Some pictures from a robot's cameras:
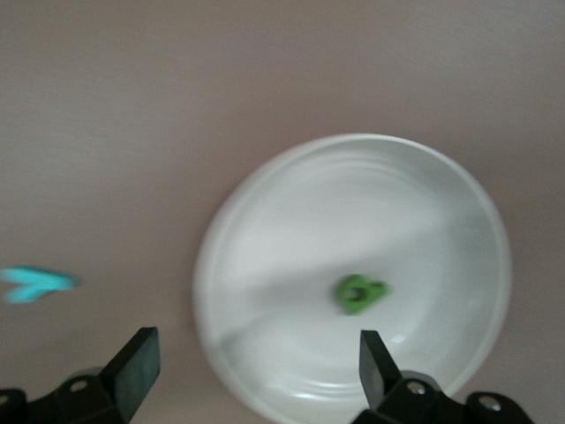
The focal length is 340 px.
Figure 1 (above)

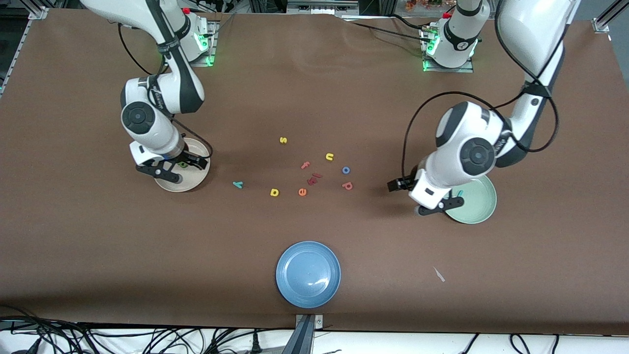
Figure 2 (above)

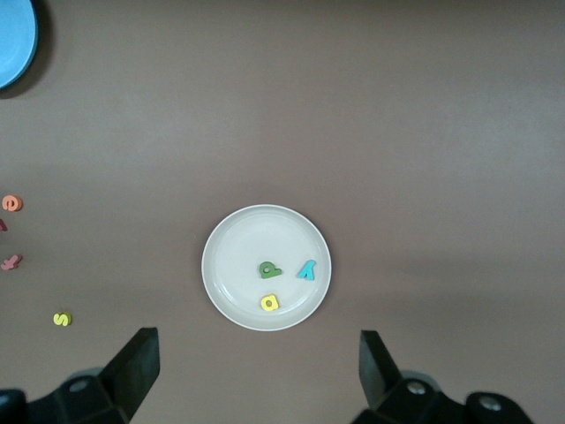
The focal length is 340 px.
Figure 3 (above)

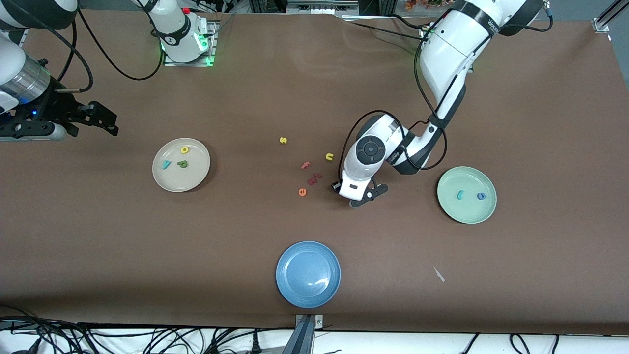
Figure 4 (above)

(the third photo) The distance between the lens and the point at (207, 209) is 54 centimeters.
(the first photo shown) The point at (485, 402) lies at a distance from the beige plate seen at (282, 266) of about 14 centimeters.
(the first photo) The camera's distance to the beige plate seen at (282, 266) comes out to 23 centimeters.
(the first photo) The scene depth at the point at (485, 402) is 10 centimeters.
